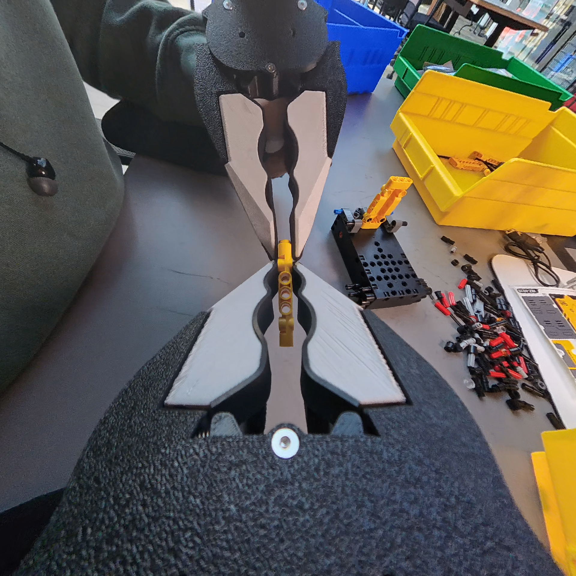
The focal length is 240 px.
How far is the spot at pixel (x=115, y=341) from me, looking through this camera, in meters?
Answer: around 0.170 m
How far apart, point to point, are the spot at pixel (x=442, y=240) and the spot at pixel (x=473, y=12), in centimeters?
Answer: around 351.7 cm
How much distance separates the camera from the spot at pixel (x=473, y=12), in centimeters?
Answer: around 225.0 cm
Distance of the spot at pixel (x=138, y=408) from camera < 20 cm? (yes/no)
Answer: yes
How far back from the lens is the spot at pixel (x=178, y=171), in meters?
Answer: around 0.273 m
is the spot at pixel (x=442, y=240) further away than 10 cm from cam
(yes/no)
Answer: yes
